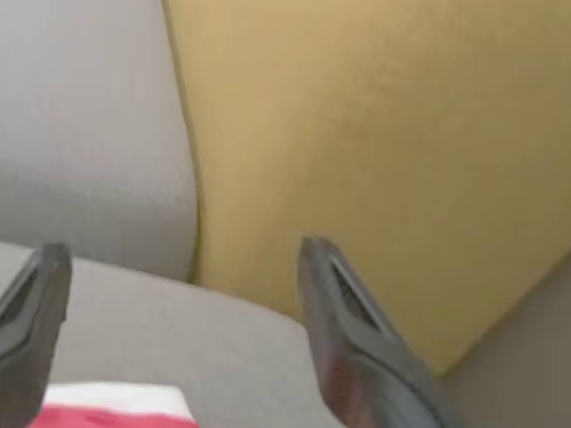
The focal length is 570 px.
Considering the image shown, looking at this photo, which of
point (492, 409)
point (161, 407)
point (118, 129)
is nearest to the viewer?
point (161, 407)

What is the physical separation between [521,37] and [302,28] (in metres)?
0.18

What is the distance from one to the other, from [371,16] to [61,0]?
1.554 ft

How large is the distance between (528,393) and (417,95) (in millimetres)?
344

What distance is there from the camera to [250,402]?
0.34 metres

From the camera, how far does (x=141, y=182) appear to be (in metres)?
0.52

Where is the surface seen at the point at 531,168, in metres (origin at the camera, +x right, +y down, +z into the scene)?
(0.190, -0.036, 0.485)

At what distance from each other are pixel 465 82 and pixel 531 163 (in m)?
0.10

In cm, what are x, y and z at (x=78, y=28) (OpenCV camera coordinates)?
(-25.9, -23.6, 67.7)

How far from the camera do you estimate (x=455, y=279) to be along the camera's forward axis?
55.1 cm

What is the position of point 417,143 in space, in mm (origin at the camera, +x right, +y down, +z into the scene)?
(97, -53, 453)

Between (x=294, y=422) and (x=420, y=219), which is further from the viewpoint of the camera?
(x=420, y=219)

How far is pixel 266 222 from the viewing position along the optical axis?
0.51 meters

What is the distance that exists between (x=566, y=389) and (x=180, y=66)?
65.4 centimetres

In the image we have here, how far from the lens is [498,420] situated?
0.63m

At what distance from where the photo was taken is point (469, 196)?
490 millimetres

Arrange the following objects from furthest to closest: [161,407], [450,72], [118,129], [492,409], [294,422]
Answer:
[492,409] > [118,129] > [450,72] > [294,422] > [161,407]

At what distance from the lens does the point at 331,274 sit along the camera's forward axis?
10.1 cm

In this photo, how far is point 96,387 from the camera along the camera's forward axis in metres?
0.24

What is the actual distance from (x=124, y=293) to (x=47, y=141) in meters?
0.19

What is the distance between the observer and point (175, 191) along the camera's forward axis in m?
0.54

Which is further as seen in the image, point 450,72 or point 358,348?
point 450,72

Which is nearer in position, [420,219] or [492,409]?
[420,219]
